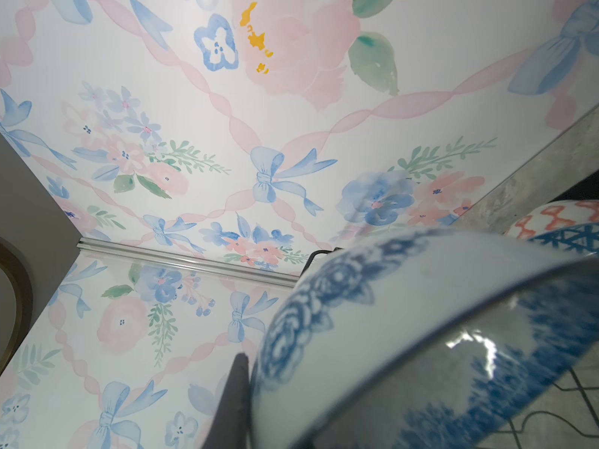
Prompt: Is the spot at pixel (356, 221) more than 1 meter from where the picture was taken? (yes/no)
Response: No

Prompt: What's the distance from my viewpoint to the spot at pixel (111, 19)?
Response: 0.291 meters

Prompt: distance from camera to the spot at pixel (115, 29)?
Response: 0.299 meters

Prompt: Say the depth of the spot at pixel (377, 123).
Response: 0.400 meters

